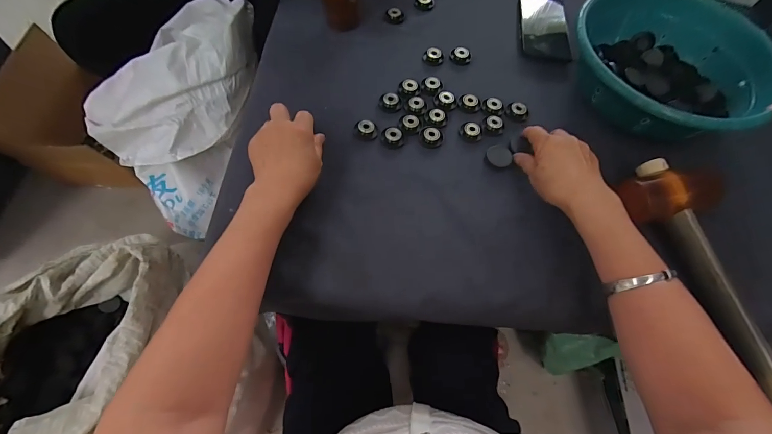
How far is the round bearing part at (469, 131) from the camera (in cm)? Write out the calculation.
Edge pixels: (460, 131), (481, 131)
True span ≈ 2.9 cm
Span in pixels = 481 − 460 = 21 px
Focal length ≈ 340 px
Depth = focal length × true span ÷ span in pixels = 340 × 2.9 ÷ 21 = 47.0 cm
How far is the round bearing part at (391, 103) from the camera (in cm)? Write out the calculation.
Edge pixels: (379, 102), (401, 102)
True span ≈ 3.2 cm
Span in pixels = 401 − 379 = 22 px
Depth = focal length × true span ÷ span in pixels = 340 × 3.2 ÷ 22 = 49.5 cm
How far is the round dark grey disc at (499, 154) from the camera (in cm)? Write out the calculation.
Edge pixels: (485, 156), (512, 156)
True span ≈ 3.5 cm
Span in pixels = 512 − 485 = 27 px
Depth = focal length × true span ÷ span in pixels = 340 × 3.5 ÷ 27 = 44.1 cm
